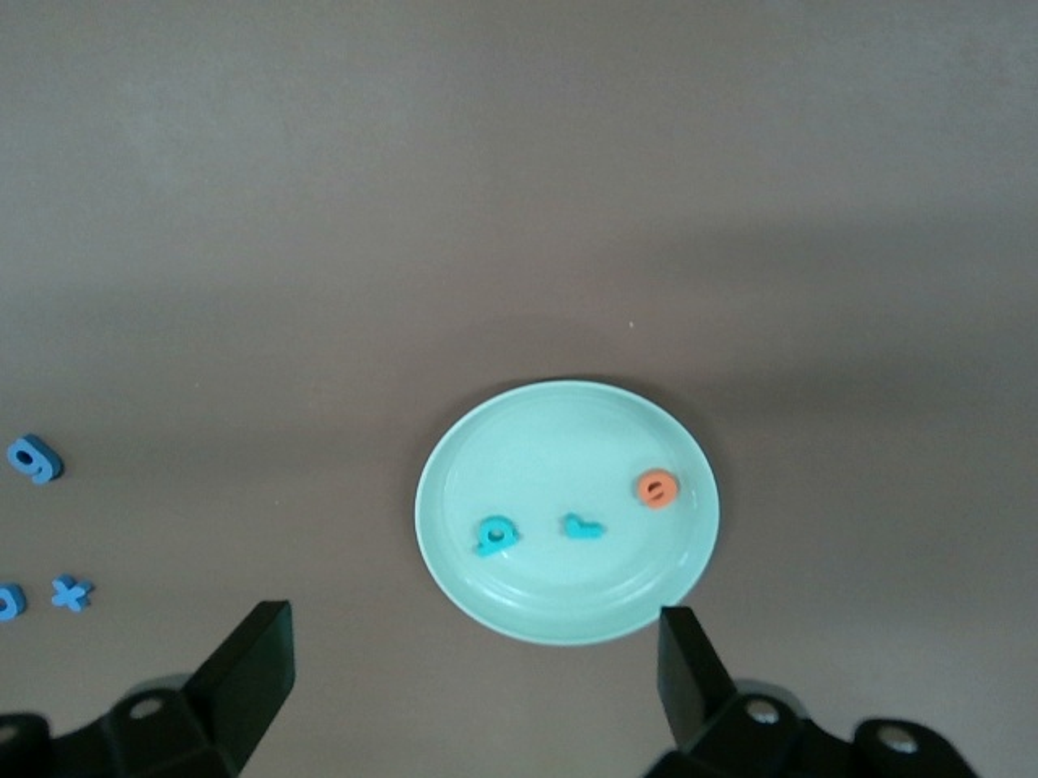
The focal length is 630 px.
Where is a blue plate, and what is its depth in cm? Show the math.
Pixel: (539, 535)
Endpoints: (416, 512), (717, 512)
Apparent size = 717 - 416 = 301 px
Physical size ≈ 19.6 cm
Depth = focal length * physical size / apparent size = 630 * 19.6 / 301 = 41.0 cm
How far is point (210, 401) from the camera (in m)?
0.419
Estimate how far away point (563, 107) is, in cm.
34.9
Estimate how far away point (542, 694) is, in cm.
49.6
